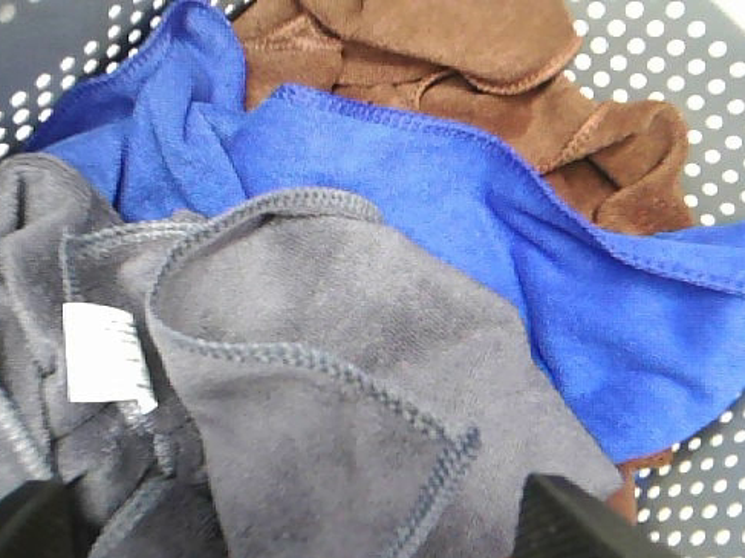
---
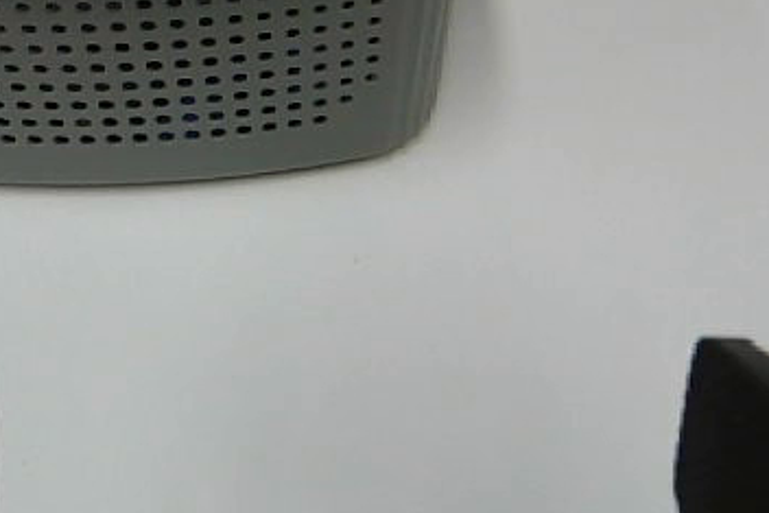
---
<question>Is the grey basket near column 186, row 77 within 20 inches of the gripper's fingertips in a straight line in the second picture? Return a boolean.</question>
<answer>True</answer>
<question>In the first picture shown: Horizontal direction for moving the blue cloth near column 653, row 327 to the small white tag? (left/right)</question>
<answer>Left</answer>
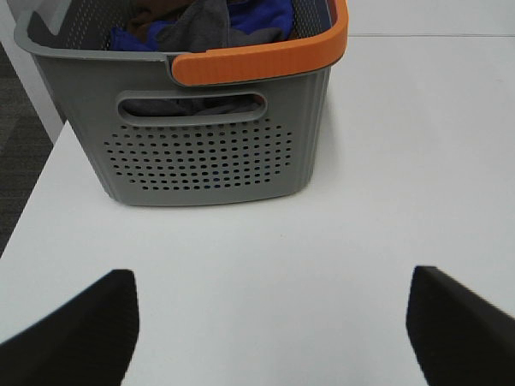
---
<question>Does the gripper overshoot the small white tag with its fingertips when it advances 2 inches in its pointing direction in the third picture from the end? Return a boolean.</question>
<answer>False</answer>
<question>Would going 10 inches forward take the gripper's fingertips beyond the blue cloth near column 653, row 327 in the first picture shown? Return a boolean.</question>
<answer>True</answer>
